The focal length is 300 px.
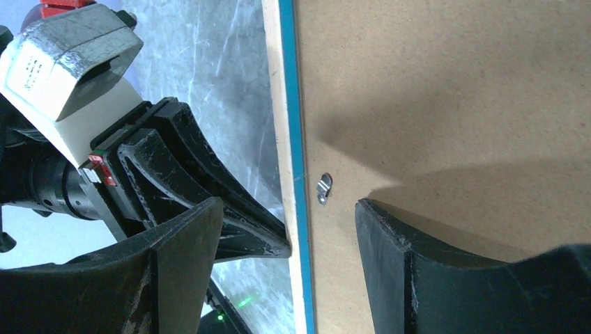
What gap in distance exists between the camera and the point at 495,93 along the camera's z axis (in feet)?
0.30

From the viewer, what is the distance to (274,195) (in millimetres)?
249

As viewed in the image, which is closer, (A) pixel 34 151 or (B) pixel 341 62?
(B) pixel 341 62

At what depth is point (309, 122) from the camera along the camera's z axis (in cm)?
16.8

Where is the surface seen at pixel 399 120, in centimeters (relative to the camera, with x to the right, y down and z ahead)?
(4.0, -1.8, 12.2)

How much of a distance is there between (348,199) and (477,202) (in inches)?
2.64

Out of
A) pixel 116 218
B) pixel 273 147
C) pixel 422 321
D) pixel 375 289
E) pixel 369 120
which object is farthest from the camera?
pixel 273 147

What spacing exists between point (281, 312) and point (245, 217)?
0.17 metres

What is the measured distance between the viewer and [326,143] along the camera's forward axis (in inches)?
6.40

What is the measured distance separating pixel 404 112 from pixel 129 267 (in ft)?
0.34

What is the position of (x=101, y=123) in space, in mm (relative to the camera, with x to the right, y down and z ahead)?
(-107, -23, 161)

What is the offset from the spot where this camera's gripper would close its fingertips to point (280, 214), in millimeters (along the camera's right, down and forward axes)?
(-11, 22, 102)

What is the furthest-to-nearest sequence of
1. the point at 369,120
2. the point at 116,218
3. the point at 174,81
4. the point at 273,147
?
the point at 174,81, the point at 273,147, the point at 116,218, the point at 369,120

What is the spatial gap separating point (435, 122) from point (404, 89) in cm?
1.8

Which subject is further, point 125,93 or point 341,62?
point 125,93

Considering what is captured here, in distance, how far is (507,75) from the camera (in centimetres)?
8.9

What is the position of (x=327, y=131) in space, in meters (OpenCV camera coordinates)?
(0.014, -0.018, 0.159)

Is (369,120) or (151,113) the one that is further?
(151,113)

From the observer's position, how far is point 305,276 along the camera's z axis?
0.21m

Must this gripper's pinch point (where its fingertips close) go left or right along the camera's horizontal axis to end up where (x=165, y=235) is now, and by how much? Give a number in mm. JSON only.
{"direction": "left", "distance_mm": 36}

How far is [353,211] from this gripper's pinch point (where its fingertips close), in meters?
0.04

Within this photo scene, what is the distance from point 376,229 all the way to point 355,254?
0.234ft

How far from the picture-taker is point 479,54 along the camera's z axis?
0.09 meters

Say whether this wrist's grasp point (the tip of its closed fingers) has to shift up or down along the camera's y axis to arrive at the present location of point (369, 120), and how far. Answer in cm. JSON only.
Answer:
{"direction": "up", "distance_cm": 3.9}

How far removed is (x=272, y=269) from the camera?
302 millimetres

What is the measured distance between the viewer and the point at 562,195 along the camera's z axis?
87 mm

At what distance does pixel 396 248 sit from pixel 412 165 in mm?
49
